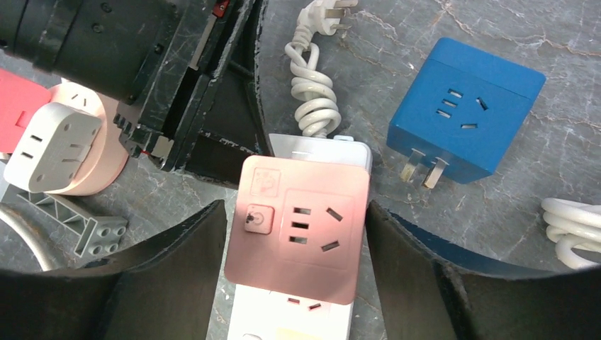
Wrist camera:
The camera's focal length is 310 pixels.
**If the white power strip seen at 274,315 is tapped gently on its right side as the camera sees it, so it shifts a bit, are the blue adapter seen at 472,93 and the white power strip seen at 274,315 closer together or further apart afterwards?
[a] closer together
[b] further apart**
b

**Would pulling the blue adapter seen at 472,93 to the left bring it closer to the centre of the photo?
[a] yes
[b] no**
a

